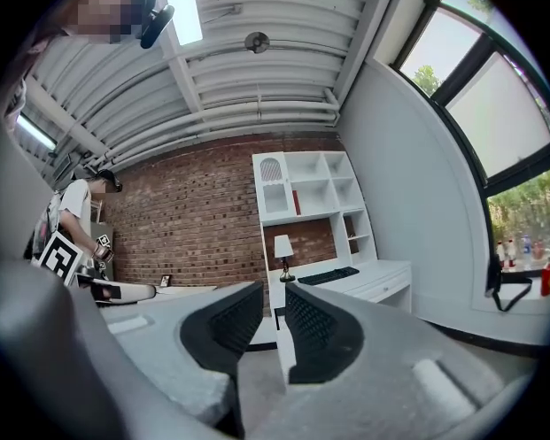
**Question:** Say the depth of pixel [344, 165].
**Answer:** 1.28 m

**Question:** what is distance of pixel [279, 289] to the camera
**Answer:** 0.84 m

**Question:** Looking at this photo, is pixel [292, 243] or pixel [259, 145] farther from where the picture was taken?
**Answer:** Pixel [259, 145]

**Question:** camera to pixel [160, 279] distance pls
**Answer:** 1.14 m

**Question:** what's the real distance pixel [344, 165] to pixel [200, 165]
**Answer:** 1.69 m

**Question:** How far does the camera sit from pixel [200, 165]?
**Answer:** 1.46 m

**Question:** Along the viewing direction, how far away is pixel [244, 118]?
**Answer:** 1.31 m

